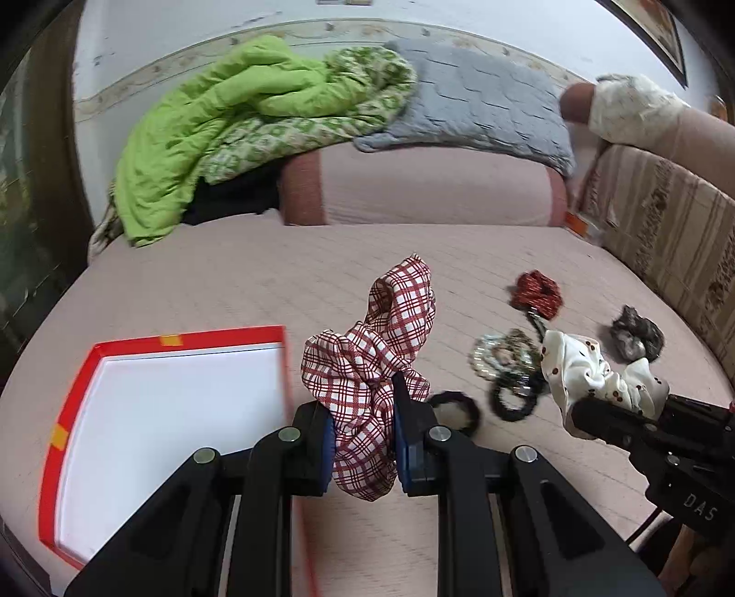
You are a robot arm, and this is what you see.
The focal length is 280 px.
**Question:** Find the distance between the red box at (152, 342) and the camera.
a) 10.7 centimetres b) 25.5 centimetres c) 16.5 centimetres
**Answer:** b) 25.5 centimetres

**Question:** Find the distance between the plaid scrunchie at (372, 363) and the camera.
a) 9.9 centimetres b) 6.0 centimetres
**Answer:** a) 9.9 centimetres

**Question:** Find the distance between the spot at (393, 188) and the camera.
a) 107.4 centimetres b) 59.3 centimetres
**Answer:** b) 59.3 centimetres

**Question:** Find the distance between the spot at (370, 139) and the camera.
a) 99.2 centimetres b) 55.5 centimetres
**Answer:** b) 55.5 centimetres

